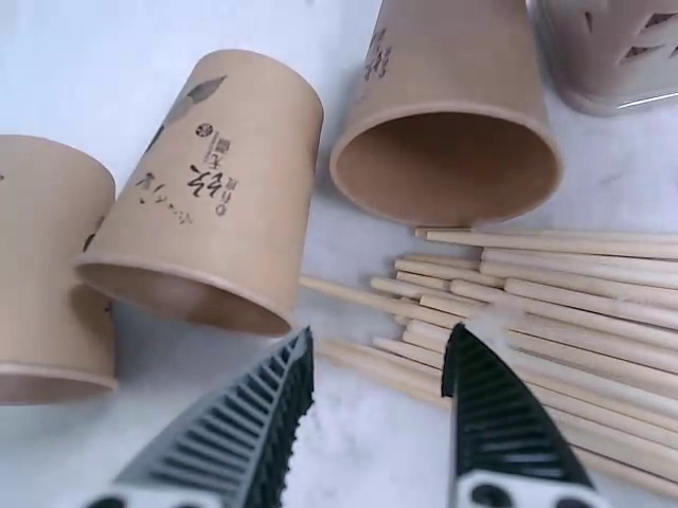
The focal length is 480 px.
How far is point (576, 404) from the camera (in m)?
0.166
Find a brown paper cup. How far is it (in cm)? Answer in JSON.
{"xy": [198, 243], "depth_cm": 13.2}
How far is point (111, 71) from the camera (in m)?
0.239
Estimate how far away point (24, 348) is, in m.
0.141
